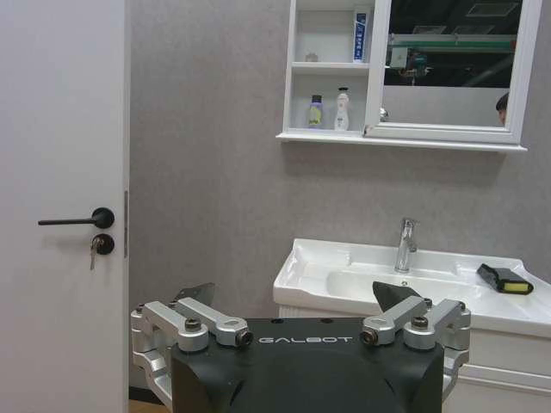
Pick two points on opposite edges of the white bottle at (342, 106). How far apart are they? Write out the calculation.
Physical span ≈ 13.5 cm
Opposite edges: (342, 87), (342, 130)
Span in the image = 130 - 87 = 43 px
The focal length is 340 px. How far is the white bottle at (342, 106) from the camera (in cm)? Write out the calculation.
Distance = focal length * physical span / span in the image = 340 * 13.5 / 43 = 106.7 cm
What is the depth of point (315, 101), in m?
1.07
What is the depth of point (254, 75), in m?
1.20
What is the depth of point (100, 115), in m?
0.73
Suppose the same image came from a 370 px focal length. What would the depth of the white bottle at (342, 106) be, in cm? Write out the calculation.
Distance = focal length * physical span / span in the image = 370 * 13.5 / 43 = 116.2 cm
